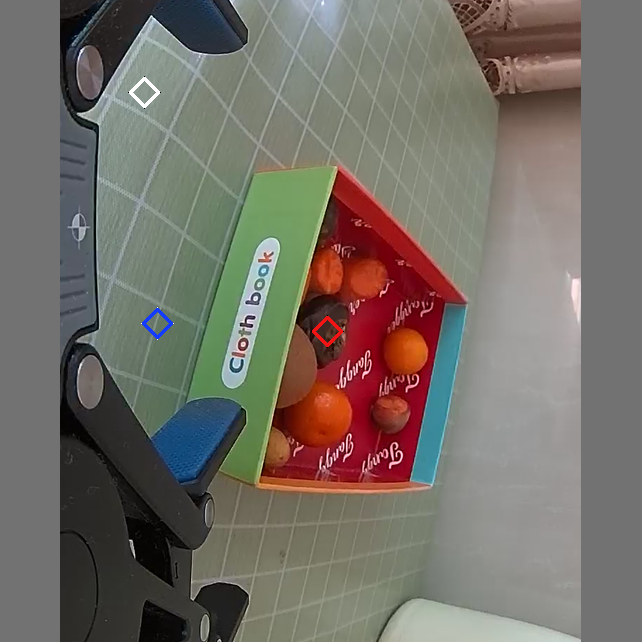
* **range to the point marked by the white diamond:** 22.0 centimeters
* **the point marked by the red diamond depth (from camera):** 32.5 centimeters
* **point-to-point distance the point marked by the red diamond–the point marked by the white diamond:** 17.5 centimeters
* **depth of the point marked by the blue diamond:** 24.7 centimeters
